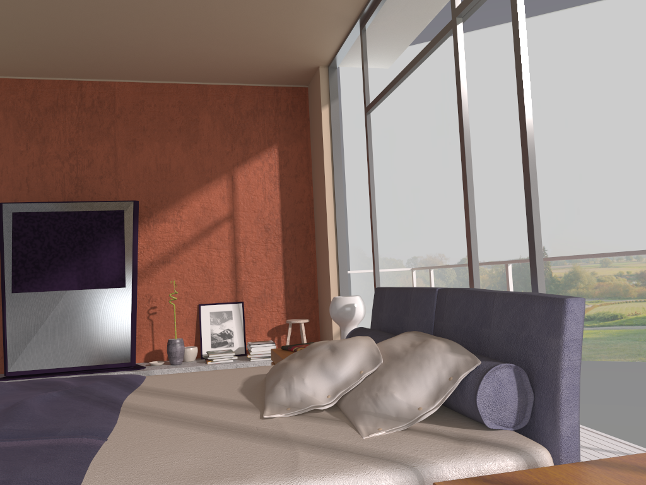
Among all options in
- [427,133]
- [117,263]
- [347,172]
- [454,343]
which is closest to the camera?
[454,343]

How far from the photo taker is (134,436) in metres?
1.72

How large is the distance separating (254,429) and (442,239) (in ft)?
68.9

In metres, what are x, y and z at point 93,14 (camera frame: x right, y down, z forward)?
(-1.79, -1.77, 4.36)

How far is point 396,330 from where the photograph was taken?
9.00 feet

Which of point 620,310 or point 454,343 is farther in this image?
point 620,310

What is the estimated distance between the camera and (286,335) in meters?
5.95

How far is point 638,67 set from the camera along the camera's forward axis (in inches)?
760

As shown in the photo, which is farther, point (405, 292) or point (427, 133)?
point (427, 133)

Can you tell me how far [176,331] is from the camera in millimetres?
5700

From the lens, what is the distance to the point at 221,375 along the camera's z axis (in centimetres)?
277

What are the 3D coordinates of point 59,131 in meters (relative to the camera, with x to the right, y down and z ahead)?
(-2.63, -1.11, 5.59)

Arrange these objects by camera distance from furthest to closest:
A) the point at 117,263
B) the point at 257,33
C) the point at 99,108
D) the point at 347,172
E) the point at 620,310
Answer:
the point at 347,172 > the point at 620,310 > the point at 99,108 > the point at 117,263 > the point at 257,33

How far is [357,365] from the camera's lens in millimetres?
1971

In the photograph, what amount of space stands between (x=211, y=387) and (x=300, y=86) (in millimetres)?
4417

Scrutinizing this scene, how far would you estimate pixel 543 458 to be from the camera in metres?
1.41

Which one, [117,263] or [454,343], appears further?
[117,263]

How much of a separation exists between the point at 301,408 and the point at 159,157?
4.47 metres

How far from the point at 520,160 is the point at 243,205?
17.3 metres

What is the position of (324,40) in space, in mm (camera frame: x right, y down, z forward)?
(14, -1819, 5049)

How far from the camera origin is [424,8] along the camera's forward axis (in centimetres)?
454

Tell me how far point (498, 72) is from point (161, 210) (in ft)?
61.7

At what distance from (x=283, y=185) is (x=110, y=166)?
1.78 meters
